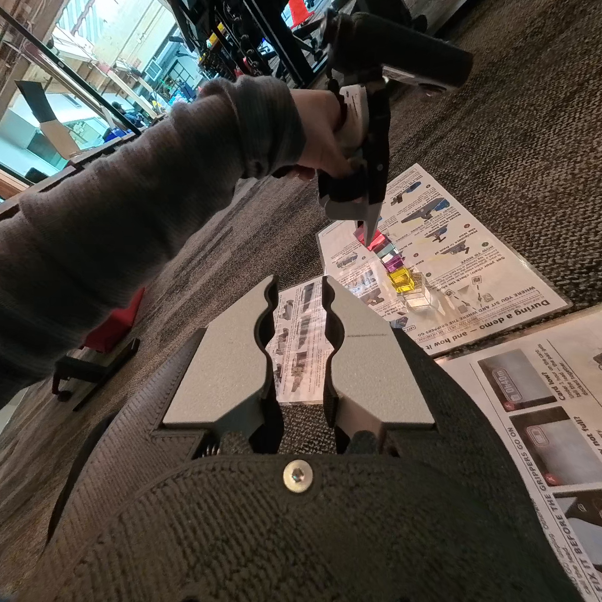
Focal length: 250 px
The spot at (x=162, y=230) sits 8.1 in from the camera.
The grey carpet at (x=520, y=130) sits 17.4 in from the camera.
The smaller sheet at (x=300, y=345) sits 20.9 in from the camera.
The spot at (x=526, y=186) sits 15.2 in from the camera.
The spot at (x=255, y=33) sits 94.8 in from the camera.
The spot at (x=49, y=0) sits 163.9 in from the camera.
